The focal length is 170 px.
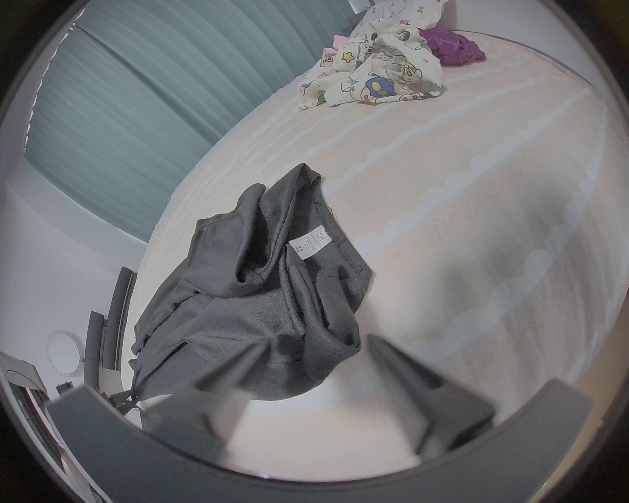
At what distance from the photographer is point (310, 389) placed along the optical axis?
0.309 feet

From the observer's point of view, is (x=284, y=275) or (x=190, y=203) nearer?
(x=284, y=275)

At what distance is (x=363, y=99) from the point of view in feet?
0.622

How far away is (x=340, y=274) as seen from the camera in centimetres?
13.3

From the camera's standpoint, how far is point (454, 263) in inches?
3.20

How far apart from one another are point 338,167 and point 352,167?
0.015 meters

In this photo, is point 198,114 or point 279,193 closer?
point 279,193

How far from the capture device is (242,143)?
438mm

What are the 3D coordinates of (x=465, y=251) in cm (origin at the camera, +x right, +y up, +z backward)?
(9.0, 0.0, -8.0)

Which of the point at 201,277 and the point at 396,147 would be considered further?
the point at 201,277

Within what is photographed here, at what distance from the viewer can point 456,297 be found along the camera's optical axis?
0.244 feet

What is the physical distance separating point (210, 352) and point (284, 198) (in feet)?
0.658

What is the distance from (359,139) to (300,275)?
0.163 m

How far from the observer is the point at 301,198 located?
6.30 inches

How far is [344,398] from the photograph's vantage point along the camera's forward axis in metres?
0.079

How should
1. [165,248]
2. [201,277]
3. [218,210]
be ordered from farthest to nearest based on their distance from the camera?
[165,248] > [218,210] > [201,277]

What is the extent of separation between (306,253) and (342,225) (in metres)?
0.037

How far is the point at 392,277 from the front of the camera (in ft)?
0.320

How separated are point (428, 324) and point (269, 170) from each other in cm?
26.5

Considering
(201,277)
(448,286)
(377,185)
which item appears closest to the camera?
(448,286)

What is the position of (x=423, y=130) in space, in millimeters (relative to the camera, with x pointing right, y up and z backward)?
(109, 120, -130)

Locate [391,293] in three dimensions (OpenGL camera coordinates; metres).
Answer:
(0.046, -0.025, -0.094)

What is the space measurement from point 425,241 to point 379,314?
2.10 inches
